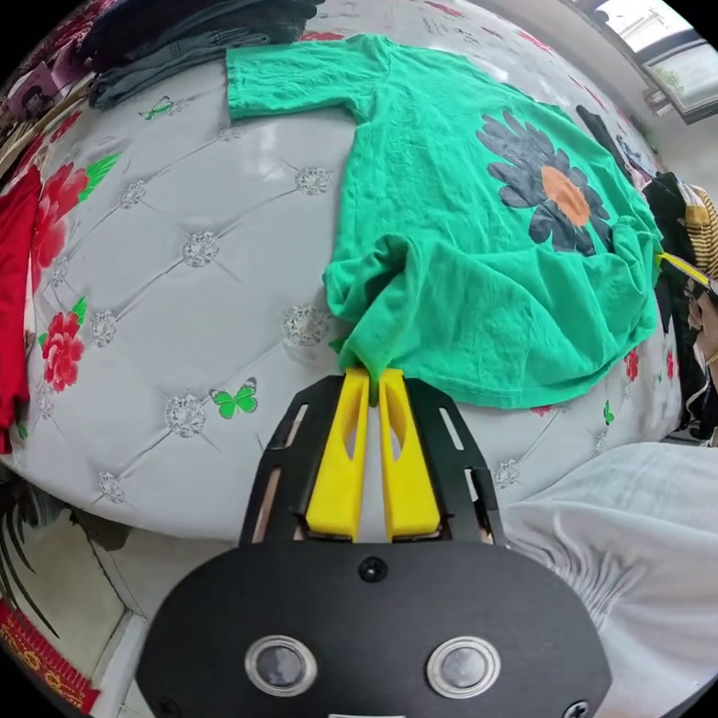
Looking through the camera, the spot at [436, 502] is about 6.4 cm away.
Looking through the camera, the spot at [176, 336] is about 17.8 cm away.
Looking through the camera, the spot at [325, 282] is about 19.5 cm away.
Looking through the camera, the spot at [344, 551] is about 4.8 cm away.
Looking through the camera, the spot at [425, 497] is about 6.5 cm away.
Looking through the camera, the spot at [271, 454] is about 7.8 cm away.
